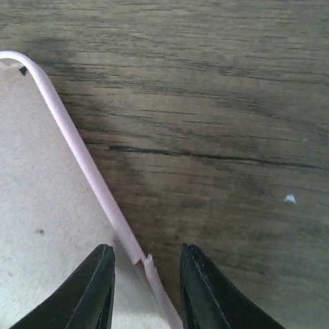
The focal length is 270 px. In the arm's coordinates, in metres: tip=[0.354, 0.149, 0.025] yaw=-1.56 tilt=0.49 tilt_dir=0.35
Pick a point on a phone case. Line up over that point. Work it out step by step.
Phone case: at (7, 178)
Where the gripper would land: (150, 254)
Error right in the image ≈ -0.065 m
Error up in the image ≈ 0.029 m
Image right, in the arm's axes = (cos(yaw), sin(yaw)) = (cos(-1.56), sin(-1.56)) = (0.011, -1.000)
Image up, in the arm's axes = (-sin(yaw), cos(yaw)) = (1.000, 0.011)
Move = error right · image right + error up · image up = -0.065 · (0.011, -1.000) + 0.029 · (1.000, 0.011) = (0.028, 0.065) m
Goal = tip + move = (0.354, 0.149) + (0.028, 0.065) = (0.382, 0.214) m
Distance to move = √(0.028² + 0.065²) = 0.071 m
Lined up before the move (within 0.02 m)? 0.071 ≥ 0.02, so no
